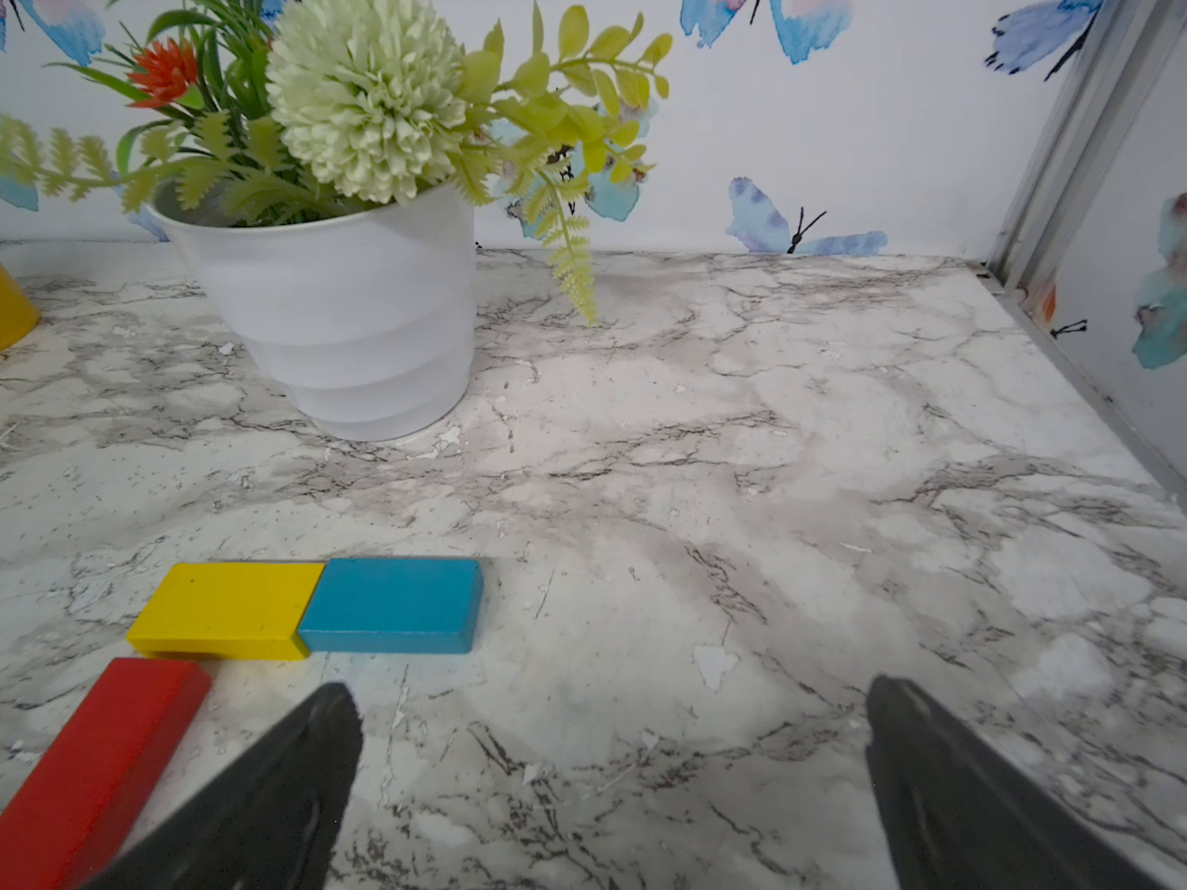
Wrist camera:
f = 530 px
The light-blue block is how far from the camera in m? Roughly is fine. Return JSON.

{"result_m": 0.19}

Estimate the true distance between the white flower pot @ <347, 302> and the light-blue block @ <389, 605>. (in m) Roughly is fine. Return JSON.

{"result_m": 0.11}

